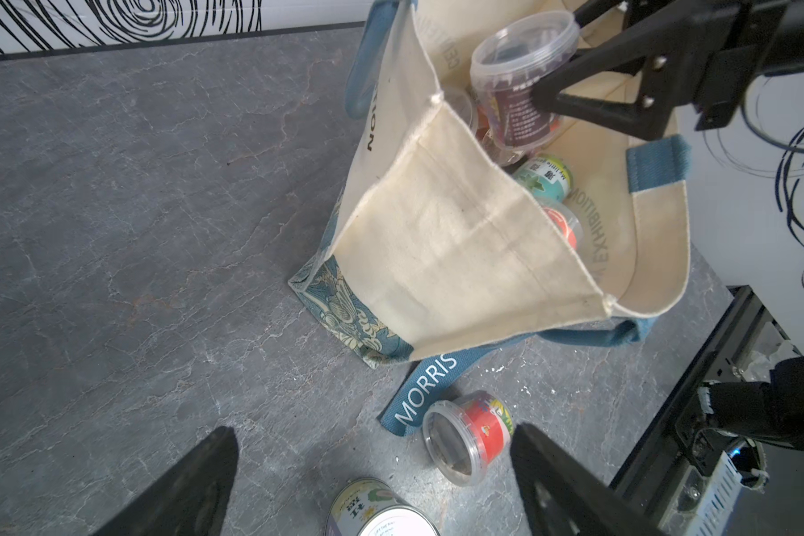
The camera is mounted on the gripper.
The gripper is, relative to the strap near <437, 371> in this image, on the left.
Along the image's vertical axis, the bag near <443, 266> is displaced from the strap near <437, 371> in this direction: up.
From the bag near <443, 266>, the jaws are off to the left as seen in the photo.
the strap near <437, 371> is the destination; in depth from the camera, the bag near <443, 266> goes farther
